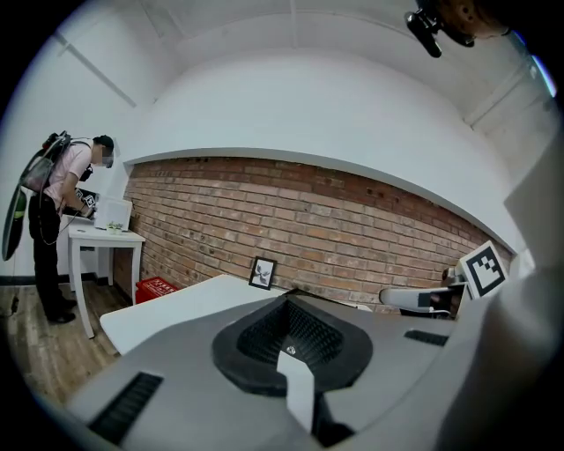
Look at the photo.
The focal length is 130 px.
The camera's distance to the surface at (x=254, y=191) comes out to 73.3 centimeters.
The surface at (x=269, y=295) sits 55.6 centimeters from the camera.
The range from the camera to the surface at (x=215, y=110) is 69.9 centimeters.
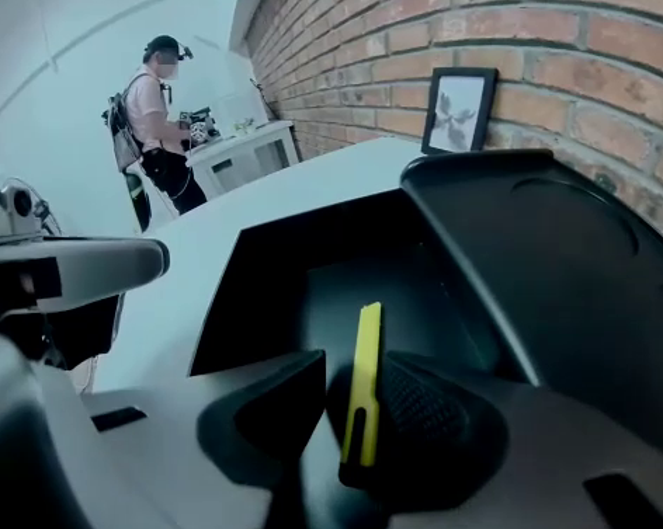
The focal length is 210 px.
The camera's distance to the surface at (x=257, y=213) comes out to 30.4 centimeters.
The surface at (x=538, y=291) sits 5.5 centimeters from the camera.
The range from the camera to the surface at (x=337, y=442) is 9.1 centimeters.
